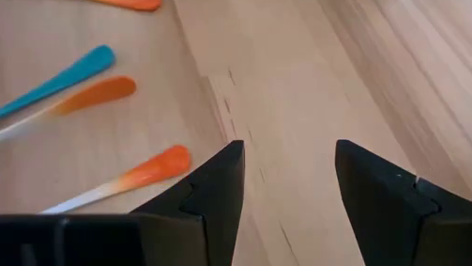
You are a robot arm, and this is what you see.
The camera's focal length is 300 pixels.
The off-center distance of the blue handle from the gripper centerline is 13.1 cm to the left.
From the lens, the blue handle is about 21.4 cm away.
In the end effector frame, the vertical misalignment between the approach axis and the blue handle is 0.6 cm up.
